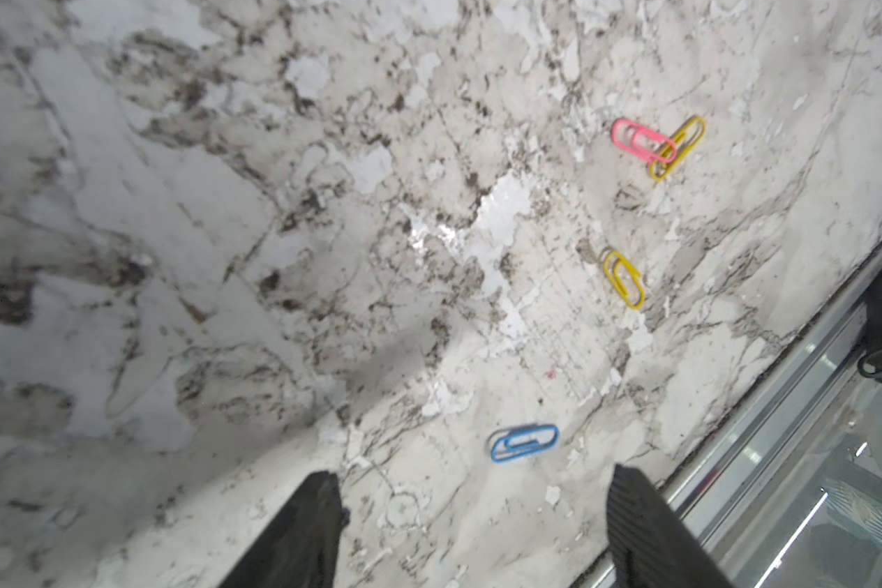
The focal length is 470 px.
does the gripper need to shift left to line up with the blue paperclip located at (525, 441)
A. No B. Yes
A. No
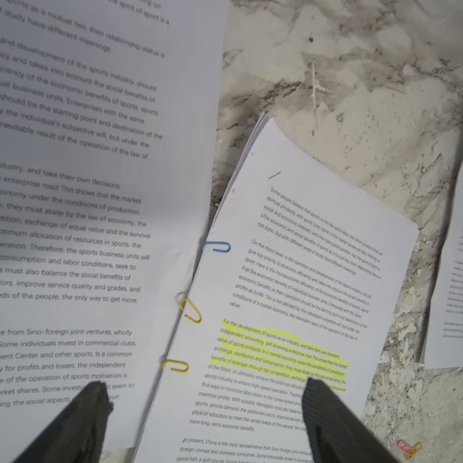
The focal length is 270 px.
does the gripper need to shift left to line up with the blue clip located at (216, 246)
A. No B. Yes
A. No
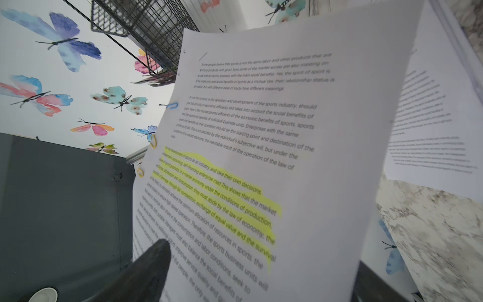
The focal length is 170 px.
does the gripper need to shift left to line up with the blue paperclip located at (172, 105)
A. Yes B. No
A. Yes
